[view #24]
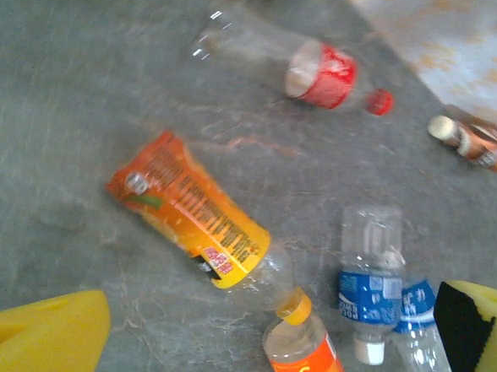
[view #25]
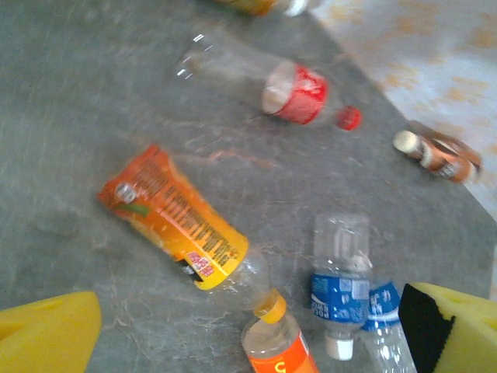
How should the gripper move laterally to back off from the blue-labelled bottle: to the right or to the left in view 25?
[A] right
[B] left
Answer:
[B]
